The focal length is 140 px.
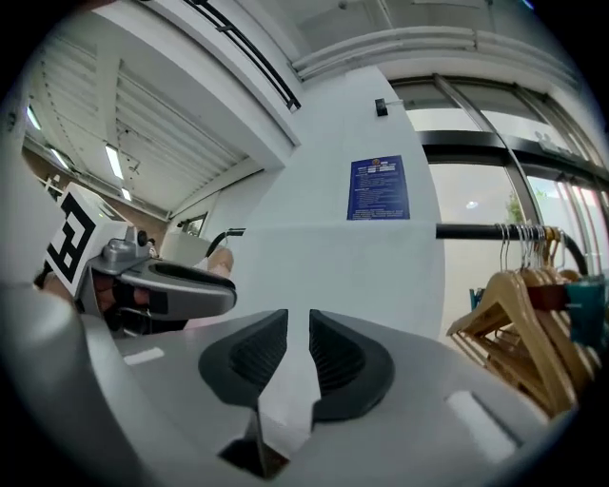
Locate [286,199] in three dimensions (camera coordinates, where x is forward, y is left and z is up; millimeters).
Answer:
(1026, 120, 306)

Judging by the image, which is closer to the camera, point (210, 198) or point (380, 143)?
point (380, 143)

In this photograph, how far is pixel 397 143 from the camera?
67.8cm

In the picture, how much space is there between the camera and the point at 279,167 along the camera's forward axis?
1230mm

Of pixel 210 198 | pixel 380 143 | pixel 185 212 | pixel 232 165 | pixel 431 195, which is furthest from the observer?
pixel 185 212

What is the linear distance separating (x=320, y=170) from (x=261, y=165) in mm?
646

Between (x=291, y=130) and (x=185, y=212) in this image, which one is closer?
(x=291, y=130)

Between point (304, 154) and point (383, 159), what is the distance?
668 millimetres

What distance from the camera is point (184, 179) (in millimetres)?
2094

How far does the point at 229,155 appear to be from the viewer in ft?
4.875

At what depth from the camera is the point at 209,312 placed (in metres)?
0.101

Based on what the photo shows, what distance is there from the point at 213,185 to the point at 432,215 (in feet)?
8.517

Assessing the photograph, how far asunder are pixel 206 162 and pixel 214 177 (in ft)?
1.211

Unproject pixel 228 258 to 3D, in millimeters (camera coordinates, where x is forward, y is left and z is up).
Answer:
(429, 238, -55)

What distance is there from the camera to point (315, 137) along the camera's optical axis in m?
1.127

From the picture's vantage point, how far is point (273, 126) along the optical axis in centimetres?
103.5

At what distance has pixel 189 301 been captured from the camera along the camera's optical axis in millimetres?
90

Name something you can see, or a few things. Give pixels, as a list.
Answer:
- cloth (334, 275)
